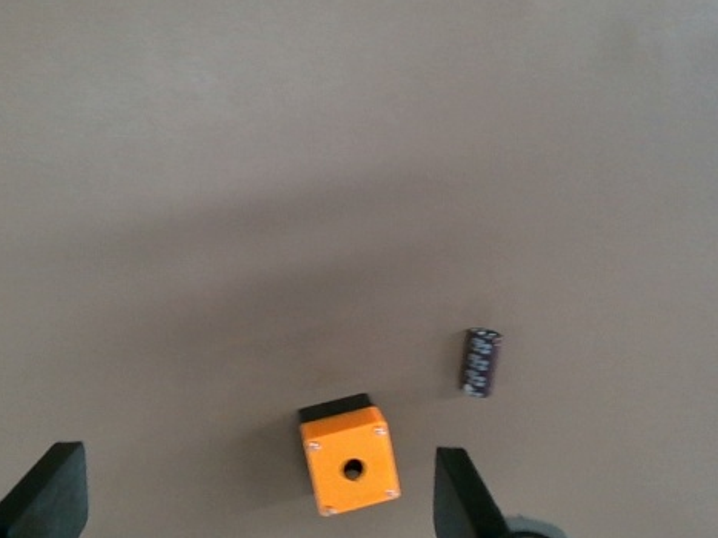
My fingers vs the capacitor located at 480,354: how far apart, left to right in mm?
180 millimetres right.
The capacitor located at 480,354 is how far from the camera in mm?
563 millimetres.
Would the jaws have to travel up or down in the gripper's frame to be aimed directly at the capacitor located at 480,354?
Down.
